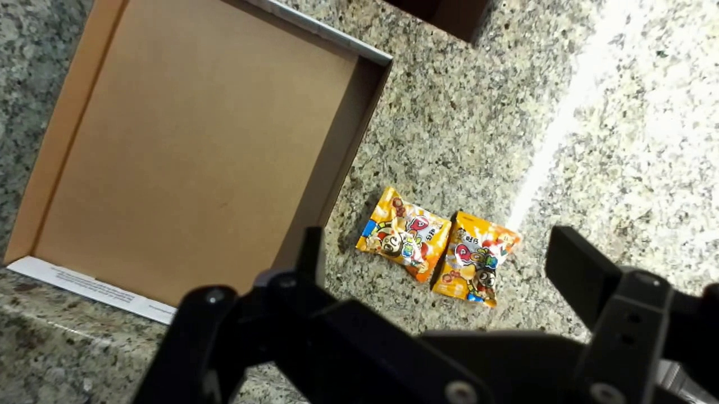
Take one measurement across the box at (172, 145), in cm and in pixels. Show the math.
Real size ≈ 33.1 cm
Opposite edges: (57, 103), (332, 205)
Size in pixels = √((332 − 57)² + (205 − 103)²) = 293 px
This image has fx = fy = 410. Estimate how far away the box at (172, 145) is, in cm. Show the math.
Distance = focal length × real size / size in pixels = 410 × 33.1 / 293 = 46.3 cm
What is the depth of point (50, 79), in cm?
49.0
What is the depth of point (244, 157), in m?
0.521
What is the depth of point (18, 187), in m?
0.502
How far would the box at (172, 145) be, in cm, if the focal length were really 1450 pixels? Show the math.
Distance = focal length × real size / size in pixels = 1450 × 33.1 / 293 = 163.8 cm
